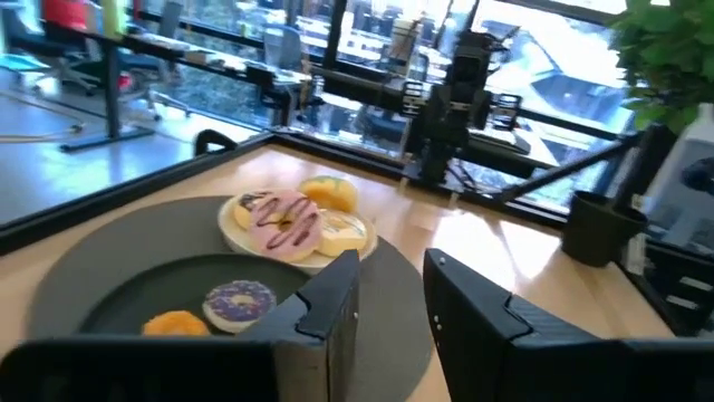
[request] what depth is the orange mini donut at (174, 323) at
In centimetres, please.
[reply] 25.4 cm
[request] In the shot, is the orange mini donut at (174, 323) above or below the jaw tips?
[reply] below
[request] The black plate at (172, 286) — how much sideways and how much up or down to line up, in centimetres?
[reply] left by 17.0 cm; down by 11.3 cm
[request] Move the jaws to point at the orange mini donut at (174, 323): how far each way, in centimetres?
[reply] left by 14.2 cm; down by 11.0 cm
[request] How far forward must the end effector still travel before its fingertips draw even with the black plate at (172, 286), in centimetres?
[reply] 16.6 cm
